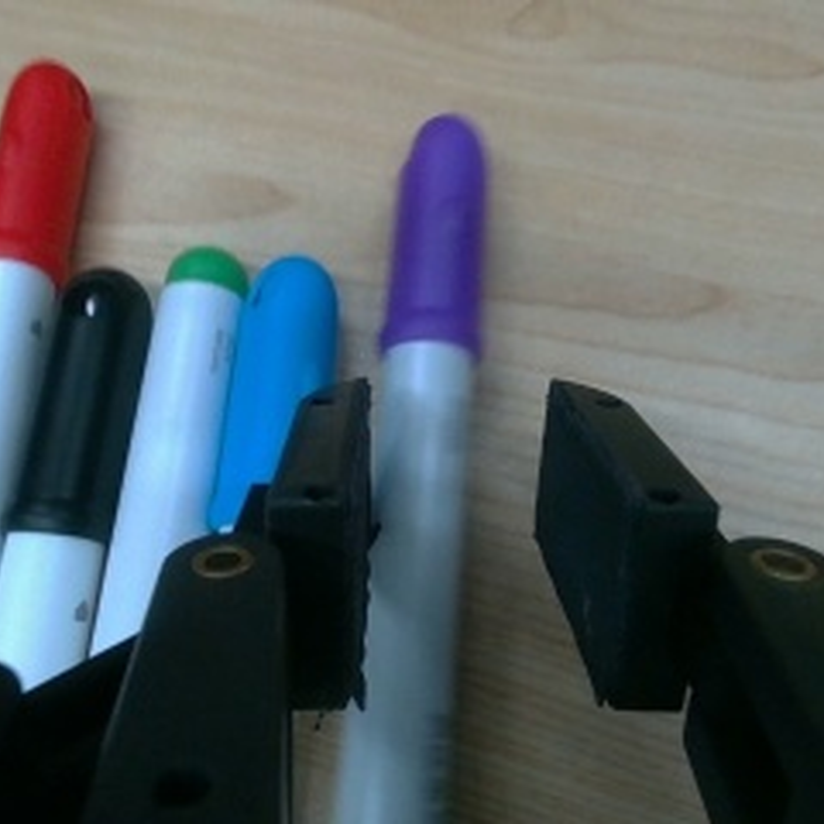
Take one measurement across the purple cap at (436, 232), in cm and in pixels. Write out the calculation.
Physical span ≈ 1.5 cm
Endpoints: (397, 230), (483, 236)
Apparent span = √((483 − 397)² + (236 − 230)²) = 86 px
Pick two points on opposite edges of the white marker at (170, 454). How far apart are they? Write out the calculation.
Physical span ≈ 1.3 cm
Endpoints: (133, 447), (213, 463)
Apparent span = √((213 − 133)² + (463 − 447)²) = 82 px
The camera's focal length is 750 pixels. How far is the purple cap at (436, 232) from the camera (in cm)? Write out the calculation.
Distance = focal length × physical span / apparent span = 750 × 1.5 / 86 = 13.1 cm
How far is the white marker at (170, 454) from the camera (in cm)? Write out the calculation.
Distance = focal length × physical span / apparent span = 750 × 1.3 / 82 = 11.9 cm
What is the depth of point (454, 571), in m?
0.104
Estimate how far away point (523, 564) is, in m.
0.120
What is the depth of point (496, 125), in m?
0.150
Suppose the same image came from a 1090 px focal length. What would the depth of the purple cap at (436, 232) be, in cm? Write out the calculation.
Distance = focal length × physical span / apparent span = 1090 × 1.5 / 86 = 19.0 cm
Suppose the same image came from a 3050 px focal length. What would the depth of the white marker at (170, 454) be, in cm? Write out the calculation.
Distance = focal length × physical span / apparent span = 3050 × 1.3 / 82 = 48.4 cm
